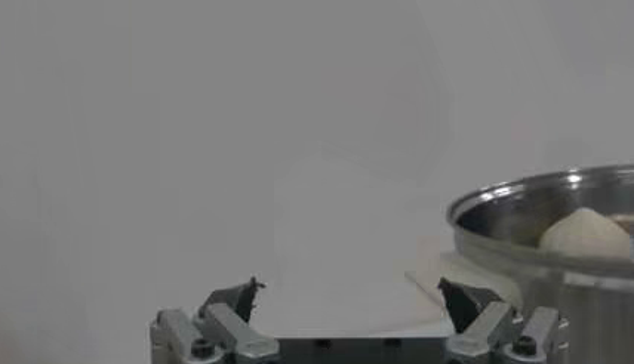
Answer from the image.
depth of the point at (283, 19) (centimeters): 62.2
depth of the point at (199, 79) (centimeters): 62.5
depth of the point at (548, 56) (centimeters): 66.4
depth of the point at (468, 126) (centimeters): 66.8
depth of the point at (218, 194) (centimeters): 65.0
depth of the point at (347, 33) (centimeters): 63.2
